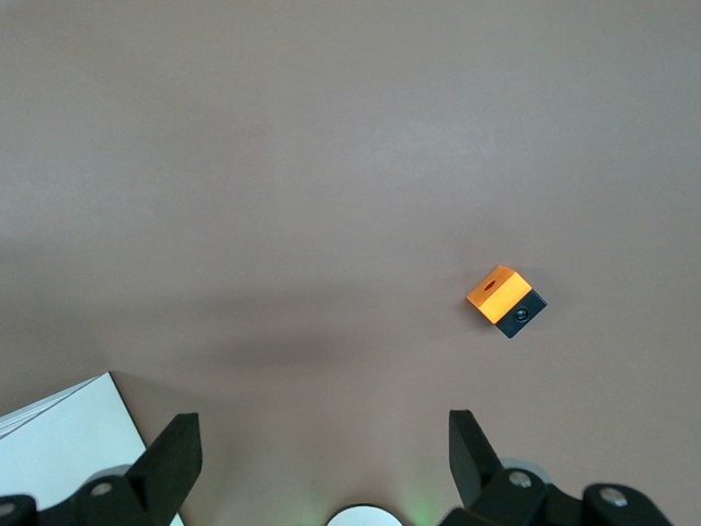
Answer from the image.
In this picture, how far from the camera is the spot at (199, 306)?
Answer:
26.4 in from the camera.
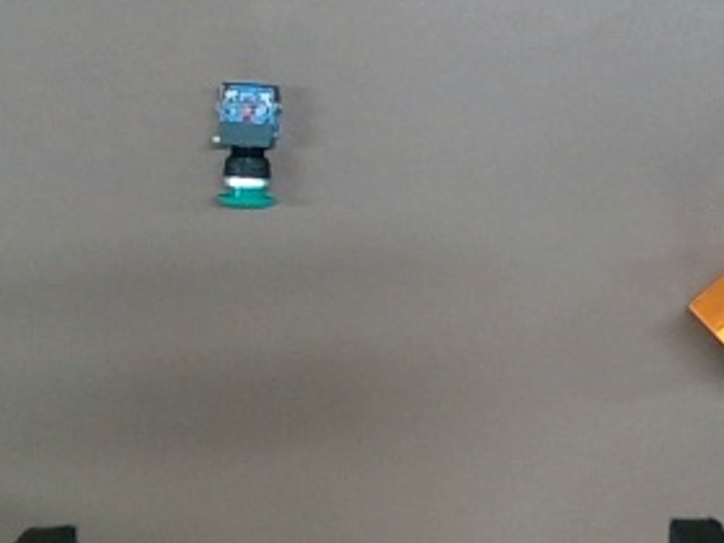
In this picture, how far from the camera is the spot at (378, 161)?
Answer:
25.8 in from the camera.
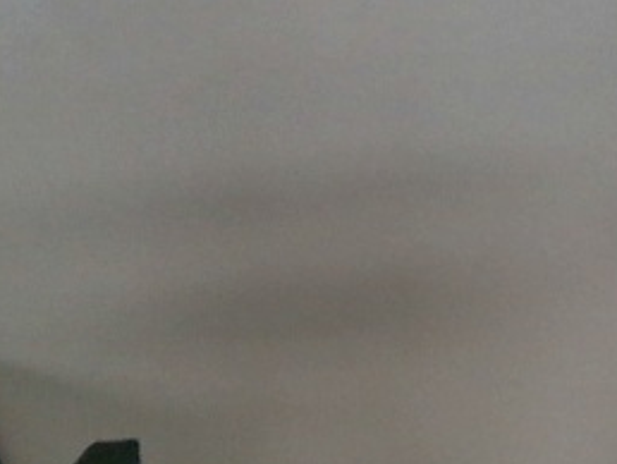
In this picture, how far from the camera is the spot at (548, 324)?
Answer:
26.3 in from the camera.
